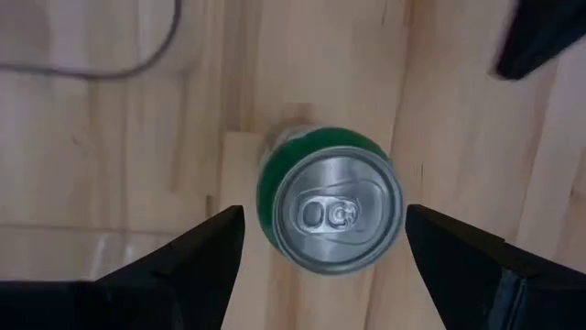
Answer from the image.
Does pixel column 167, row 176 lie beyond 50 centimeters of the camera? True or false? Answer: False
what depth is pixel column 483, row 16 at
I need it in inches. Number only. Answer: 9.2
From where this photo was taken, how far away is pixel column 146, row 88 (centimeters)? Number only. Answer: 21.3
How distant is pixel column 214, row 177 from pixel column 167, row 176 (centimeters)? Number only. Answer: 3.6
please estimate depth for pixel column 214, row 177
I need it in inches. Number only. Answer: 9.1
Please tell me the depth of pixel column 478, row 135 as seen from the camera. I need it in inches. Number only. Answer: 10.0
